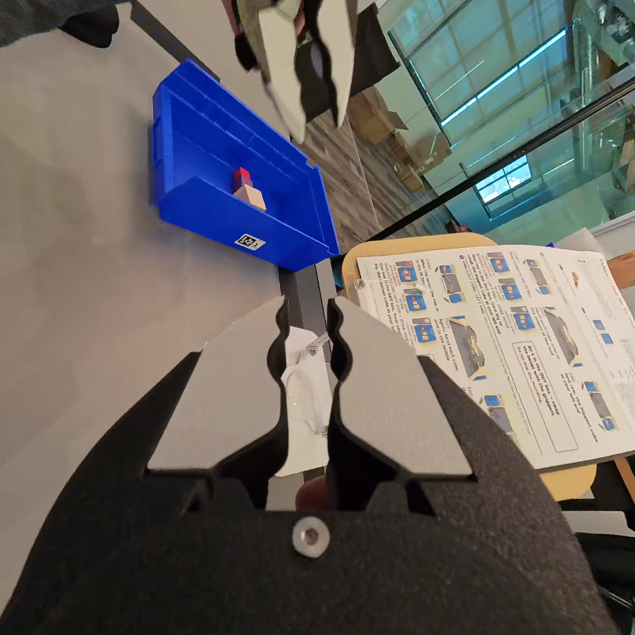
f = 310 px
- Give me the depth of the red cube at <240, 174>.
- approx. 55 cm
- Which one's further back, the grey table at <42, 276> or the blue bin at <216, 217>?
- the blue bin
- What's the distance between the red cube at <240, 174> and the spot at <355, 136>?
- approx. 426 cm
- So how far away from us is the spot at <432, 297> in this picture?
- approx. 40 cm
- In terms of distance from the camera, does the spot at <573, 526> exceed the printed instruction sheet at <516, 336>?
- yes
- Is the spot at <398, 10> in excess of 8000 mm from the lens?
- no
